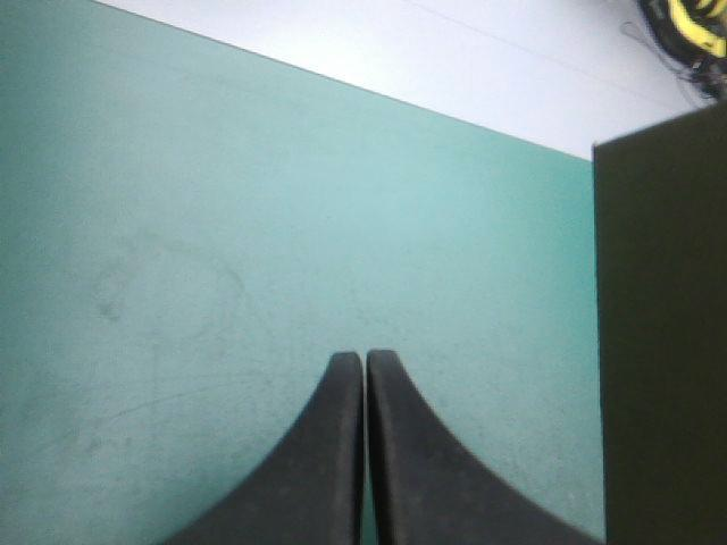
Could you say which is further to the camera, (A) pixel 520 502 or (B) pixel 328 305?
(B) pixel 328 305

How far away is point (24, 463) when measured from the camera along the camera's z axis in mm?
303

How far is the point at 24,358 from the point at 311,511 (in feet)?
1.057

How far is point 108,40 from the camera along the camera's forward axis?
45.0cm

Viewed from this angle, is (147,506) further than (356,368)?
Yes

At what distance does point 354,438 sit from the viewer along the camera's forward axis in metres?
0.087

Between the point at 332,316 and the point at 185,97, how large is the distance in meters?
0.216

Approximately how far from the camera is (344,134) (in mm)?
530

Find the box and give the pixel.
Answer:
(665, 342)

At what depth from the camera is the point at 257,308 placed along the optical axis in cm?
40.9

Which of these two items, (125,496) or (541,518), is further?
(125,496)

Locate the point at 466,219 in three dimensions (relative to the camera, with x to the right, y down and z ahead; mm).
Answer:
(106, -25, 558)

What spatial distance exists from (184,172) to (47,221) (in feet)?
0.336

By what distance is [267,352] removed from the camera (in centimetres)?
39.7

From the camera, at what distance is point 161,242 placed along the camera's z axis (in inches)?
15.61

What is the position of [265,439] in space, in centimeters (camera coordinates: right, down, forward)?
(-6.1, 12.6, 36.3)

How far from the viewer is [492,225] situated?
0.572 m

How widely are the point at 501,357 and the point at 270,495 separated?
0.454 metres
